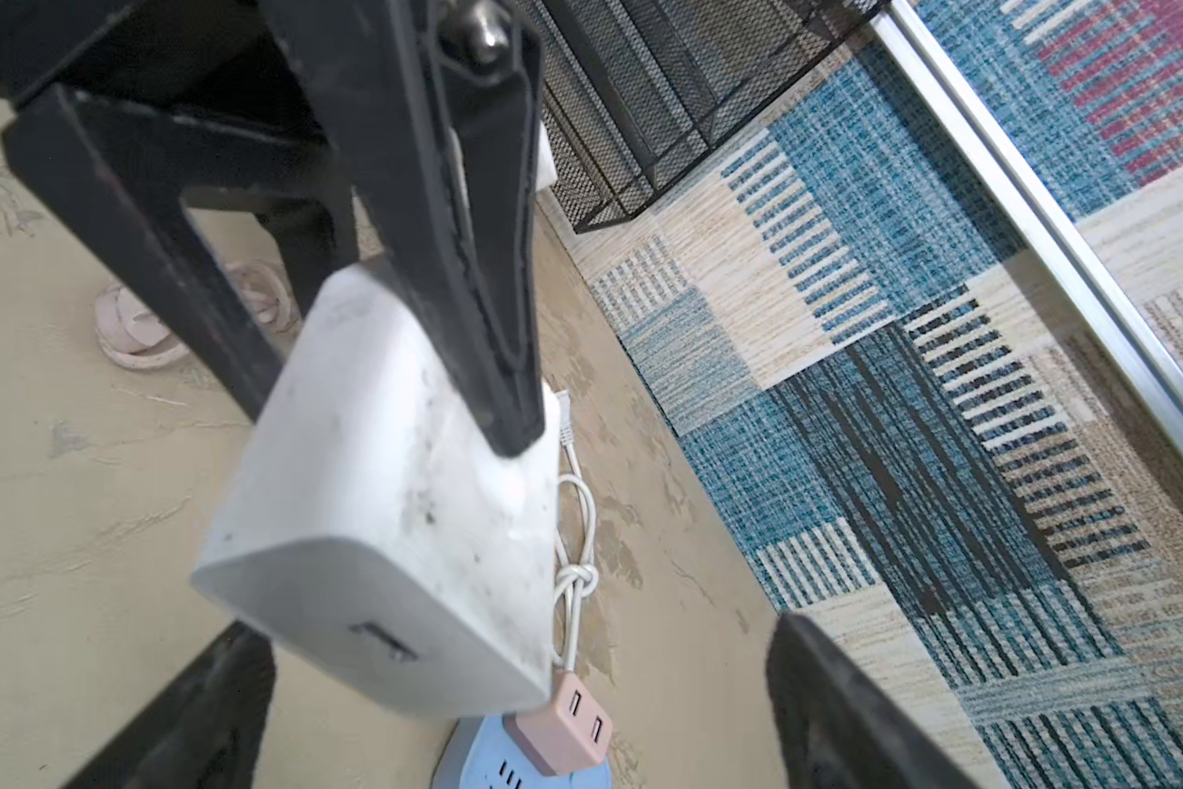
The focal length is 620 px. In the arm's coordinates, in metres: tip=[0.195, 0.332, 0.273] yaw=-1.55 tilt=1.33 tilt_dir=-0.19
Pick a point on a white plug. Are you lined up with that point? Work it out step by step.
White plug: pixel (383, 534)
Going straight down, the gripper lands at: (515, 661)
Error right in the image: about -0.033 m
Error up in the image: about 0.003 m
Image right, in the arm's axes = (cos(yaw), sin(yaw)) = (cos(-1.55), sin(-1.55)) = (0.021, -1.000)
Image up, in the arm's axes = (-sin(yaw), cos(yaw)) = (1.000, 0.021)
Move = error right * image right + error up * image up = -0.033 * (0.021, -1.000) + 0.003 * (1.000, 0.021) = (0.002, 0.033) m
Target = tip + move = (0.195, 0.332) + (0.002, 0.033) = (0.197, 0.365) m
Length of the move = sqrt(0.002^2 + 0.033^2) = 0.033 m
Lined up (within 0.02 m)? 0.033 >= 0.02, so no
